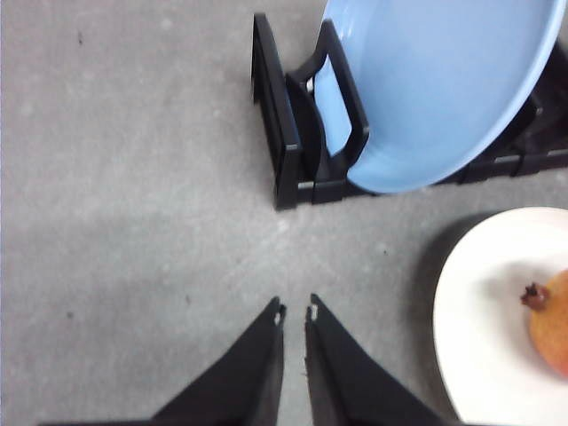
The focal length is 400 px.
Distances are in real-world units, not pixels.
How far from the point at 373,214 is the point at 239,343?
0.241 metres

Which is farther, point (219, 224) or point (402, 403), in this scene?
point (219, 224)

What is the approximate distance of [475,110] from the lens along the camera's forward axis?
0.749 ft

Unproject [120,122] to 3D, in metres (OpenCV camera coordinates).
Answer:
(-0.145, -0.075, 0.334)

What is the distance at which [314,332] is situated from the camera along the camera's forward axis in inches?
4.04

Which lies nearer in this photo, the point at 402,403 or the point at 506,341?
the point at 402,403

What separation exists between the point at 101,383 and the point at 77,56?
281mm

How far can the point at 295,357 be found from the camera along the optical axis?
0.265 meters

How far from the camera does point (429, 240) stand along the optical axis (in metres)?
0.318

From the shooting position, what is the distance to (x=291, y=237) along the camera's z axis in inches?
12.00

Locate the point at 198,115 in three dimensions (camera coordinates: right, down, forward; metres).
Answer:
(-0.084, -0.083, 0.347)

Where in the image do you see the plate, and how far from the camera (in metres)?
[484, 328], 0.289 metres

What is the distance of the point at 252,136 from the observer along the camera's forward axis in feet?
1.128

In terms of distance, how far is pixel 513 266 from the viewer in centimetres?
31.4

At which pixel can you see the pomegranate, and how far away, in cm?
[551,335], 25.8 cm

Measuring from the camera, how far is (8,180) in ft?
0.980

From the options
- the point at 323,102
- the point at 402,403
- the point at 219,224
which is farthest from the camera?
the point at 323,102

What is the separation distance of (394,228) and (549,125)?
155 mm

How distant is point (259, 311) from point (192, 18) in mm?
299
